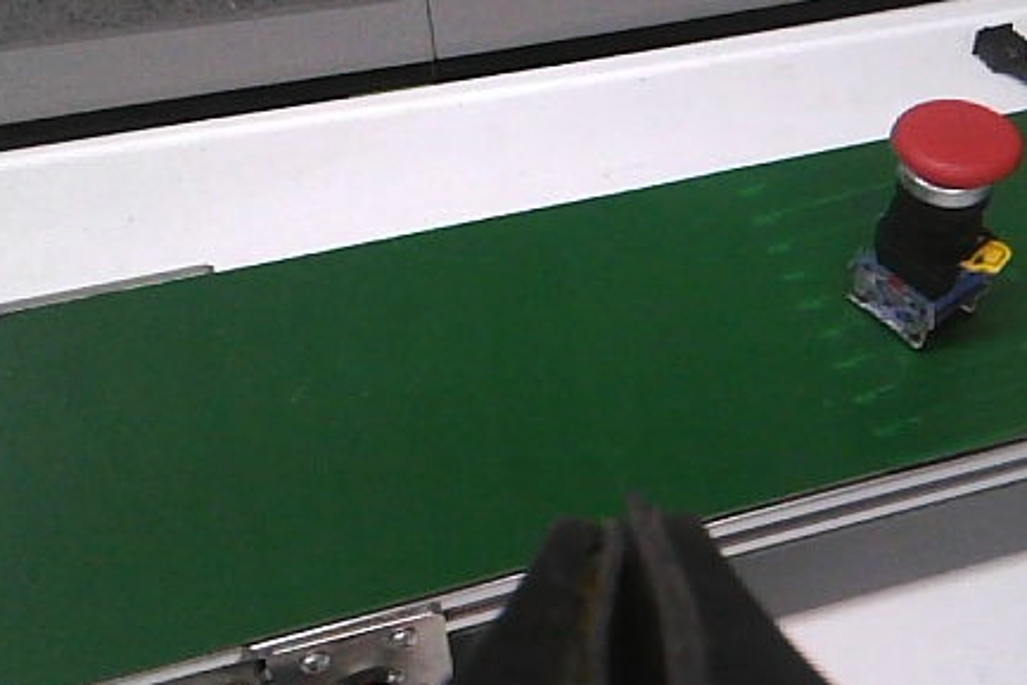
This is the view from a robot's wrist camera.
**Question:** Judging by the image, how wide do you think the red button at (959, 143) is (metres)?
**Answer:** 0.036 m

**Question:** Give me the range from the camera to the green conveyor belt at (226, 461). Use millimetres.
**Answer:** 358 mm

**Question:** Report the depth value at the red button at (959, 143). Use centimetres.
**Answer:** 33.8 cm

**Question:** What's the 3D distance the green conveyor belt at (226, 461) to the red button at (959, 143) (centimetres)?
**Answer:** 23.9 cm

